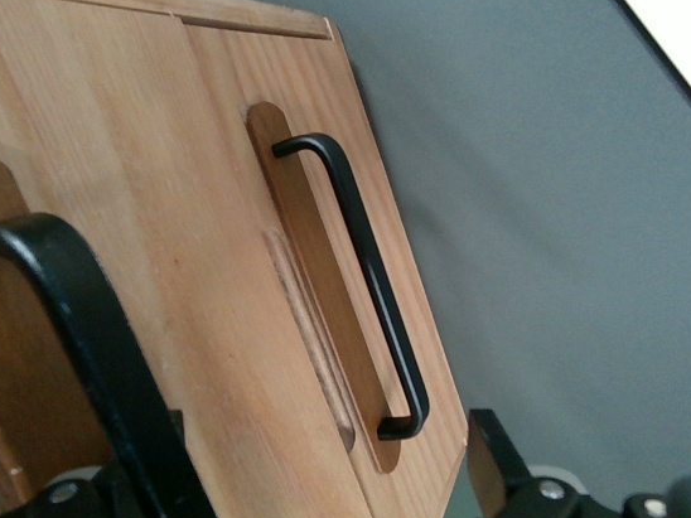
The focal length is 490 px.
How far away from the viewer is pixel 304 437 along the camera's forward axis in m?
0.214

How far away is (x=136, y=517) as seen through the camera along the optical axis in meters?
0.108

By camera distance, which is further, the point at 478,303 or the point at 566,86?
the point at 478,303

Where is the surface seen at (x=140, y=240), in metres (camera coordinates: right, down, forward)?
(-0.067, -0.006, 0.160)

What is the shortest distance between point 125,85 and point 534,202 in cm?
25.7

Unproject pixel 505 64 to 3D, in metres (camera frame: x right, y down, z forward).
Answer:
(0.101, -0.123, 0.303)

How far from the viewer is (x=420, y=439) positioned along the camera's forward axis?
0.319 meters

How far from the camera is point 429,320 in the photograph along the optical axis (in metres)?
0.376

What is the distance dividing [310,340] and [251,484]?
71 millimetres

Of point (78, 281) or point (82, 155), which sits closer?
point (78, 281)

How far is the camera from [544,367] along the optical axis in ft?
1.184

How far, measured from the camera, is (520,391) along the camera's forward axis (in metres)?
0.377

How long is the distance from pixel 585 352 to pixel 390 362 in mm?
150

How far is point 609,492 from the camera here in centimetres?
37.1

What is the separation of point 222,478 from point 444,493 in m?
0.216

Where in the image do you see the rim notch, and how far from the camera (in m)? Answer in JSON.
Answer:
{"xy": [307, 327], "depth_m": 0.232}

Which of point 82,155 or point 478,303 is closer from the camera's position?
point 82,155

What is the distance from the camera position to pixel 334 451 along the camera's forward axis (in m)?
0.231
